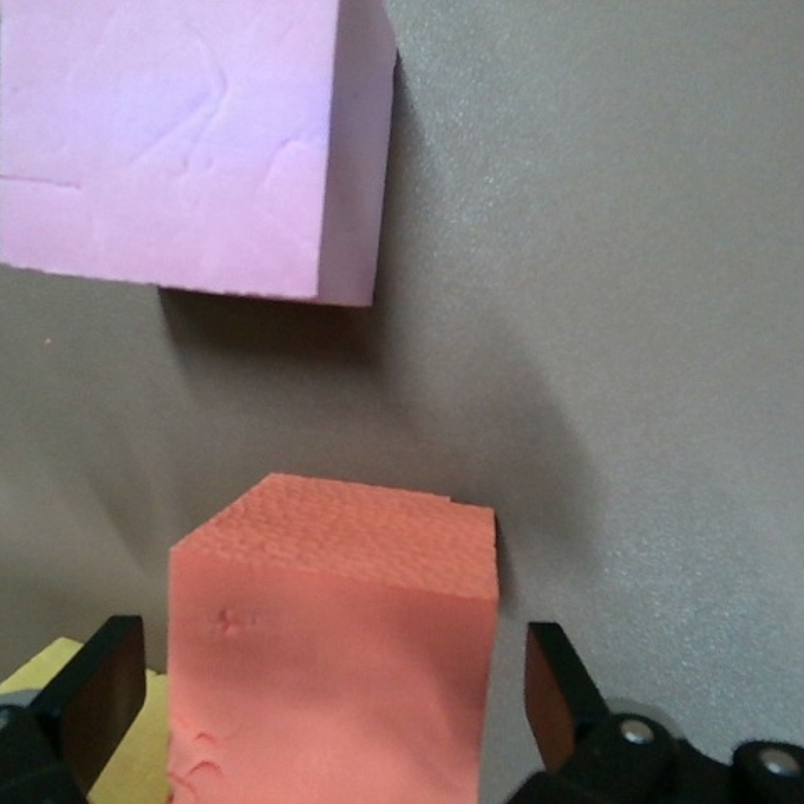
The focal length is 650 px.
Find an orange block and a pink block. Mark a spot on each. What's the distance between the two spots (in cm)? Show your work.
Orange block: pixel (335, 603), depth ≈ 11.3 cm
Pink block: pixel (195, 143), depth ≈ 10.6 cm
Offset across the image ≈ 8.1 cm
Depth offset = 11.3 - 10.6 = 0.7 cm
Straight-line distance = √(offset across the image² + depth offset²) = √(8.1² + 0.7²) = 8.1 cm
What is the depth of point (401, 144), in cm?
15.9
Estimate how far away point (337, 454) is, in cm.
17.2
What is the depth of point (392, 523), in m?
0.14
